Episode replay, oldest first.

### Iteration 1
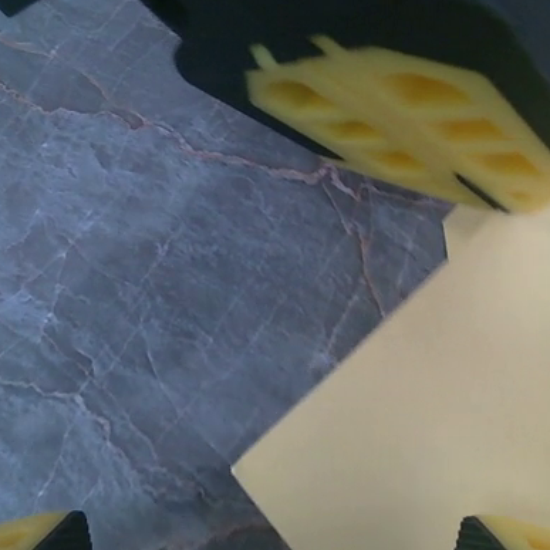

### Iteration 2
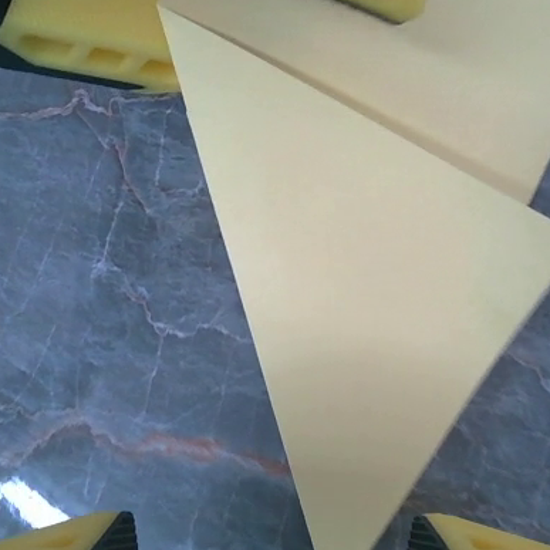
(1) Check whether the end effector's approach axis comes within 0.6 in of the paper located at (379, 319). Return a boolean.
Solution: false

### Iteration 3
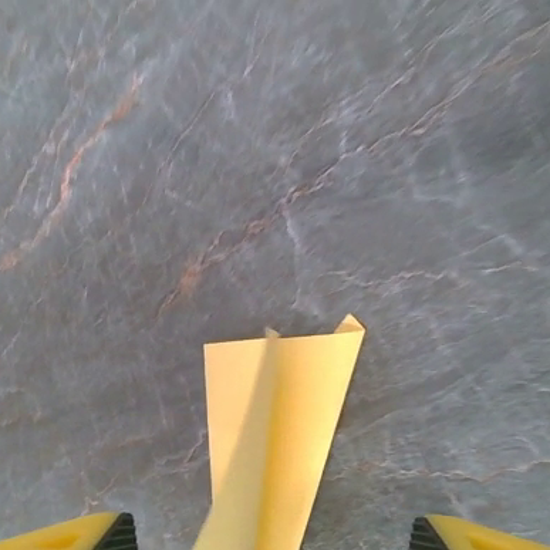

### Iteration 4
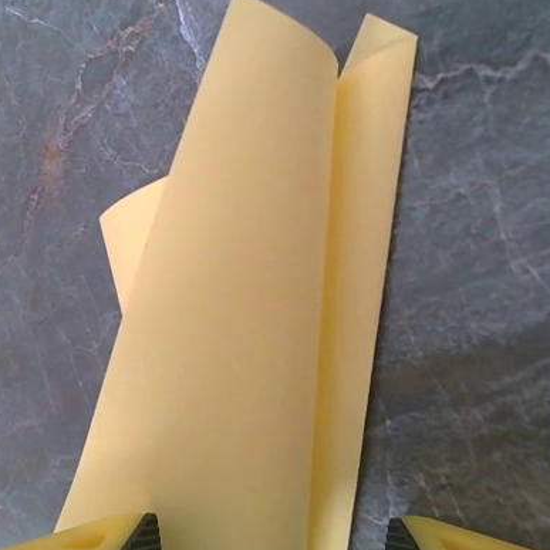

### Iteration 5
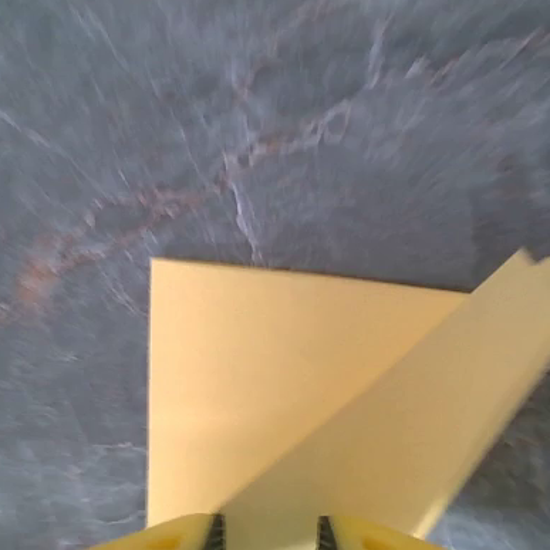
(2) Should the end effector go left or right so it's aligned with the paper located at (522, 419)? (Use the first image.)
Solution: right
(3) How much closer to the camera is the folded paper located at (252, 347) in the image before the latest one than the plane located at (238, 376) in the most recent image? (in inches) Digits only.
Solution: 1
